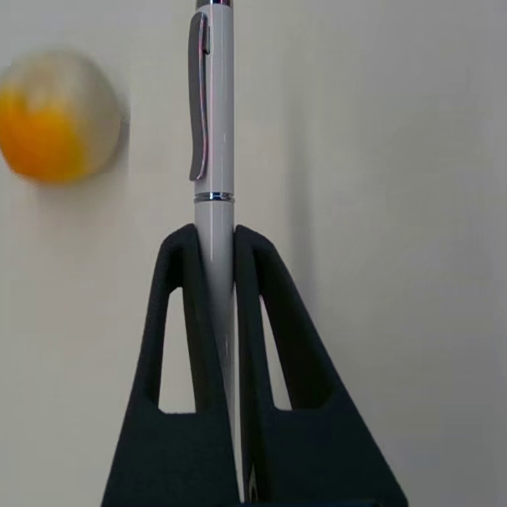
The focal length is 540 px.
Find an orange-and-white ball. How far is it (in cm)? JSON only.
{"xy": [54, 116], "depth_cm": 23.4}
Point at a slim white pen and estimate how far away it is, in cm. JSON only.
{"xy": [210, 102], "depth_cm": 12.4}
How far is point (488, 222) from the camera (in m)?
0.224
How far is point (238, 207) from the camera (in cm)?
25.2
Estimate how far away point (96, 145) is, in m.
0.251
